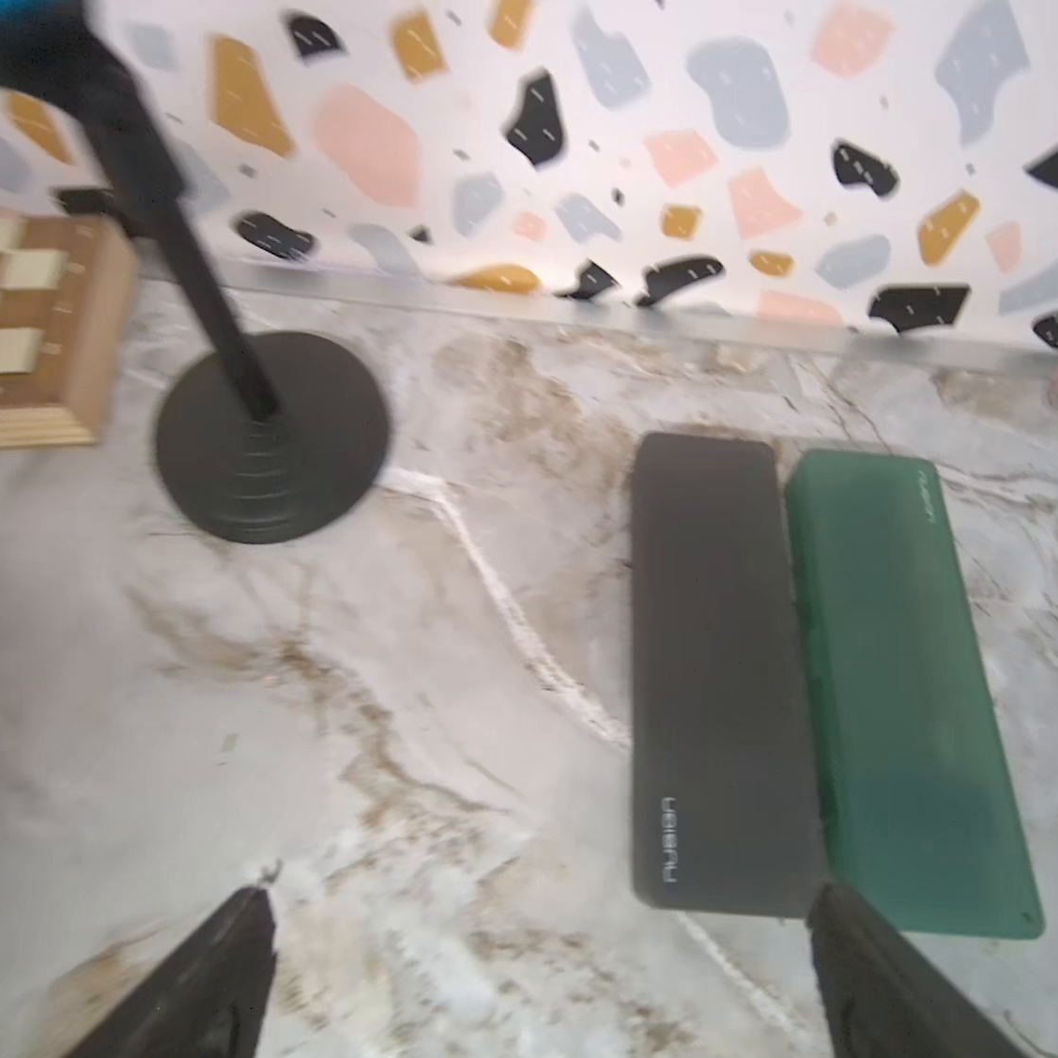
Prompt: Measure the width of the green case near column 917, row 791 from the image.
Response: 7 cm

